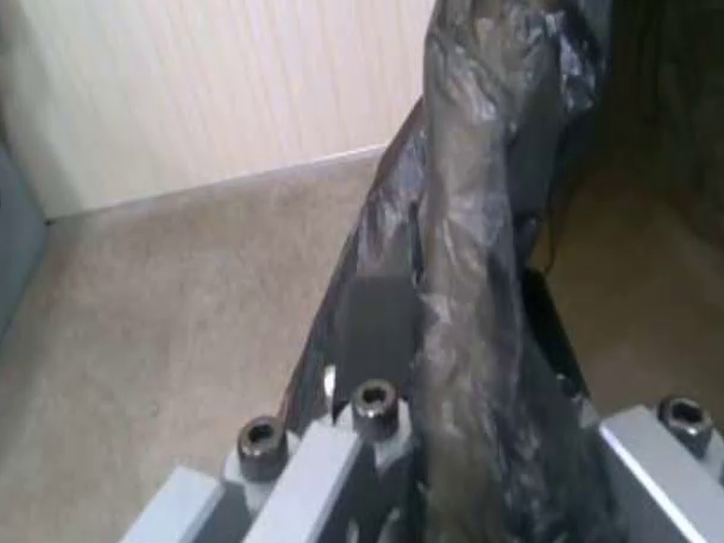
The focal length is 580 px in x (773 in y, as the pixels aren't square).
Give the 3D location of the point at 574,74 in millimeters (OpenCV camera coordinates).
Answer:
(44, -31, 118)

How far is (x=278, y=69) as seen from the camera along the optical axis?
0.822m

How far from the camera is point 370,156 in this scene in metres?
0.906

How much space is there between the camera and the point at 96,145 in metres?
0.886

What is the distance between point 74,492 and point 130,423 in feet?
0.256

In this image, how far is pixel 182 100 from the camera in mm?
847

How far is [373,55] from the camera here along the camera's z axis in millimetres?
813

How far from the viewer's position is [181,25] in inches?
30.79

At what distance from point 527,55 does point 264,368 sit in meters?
0.631

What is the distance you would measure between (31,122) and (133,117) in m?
0.147

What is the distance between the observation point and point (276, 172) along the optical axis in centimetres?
92.1

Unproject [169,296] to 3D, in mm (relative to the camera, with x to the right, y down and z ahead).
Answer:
(-264, 25, 819)

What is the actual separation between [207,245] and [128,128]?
0.576 feet

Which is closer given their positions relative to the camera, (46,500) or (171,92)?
(46,500)

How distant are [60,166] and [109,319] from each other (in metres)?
0.223

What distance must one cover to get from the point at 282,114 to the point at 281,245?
0.487ft

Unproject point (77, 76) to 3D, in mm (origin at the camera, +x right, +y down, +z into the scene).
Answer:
(-394, -204, 820)

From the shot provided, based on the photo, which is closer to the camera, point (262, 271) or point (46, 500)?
point (46, 500)

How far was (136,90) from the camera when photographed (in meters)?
0.835

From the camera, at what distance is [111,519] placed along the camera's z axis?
25.10 inches

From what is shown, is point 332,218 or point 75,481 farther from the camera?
point 332,218
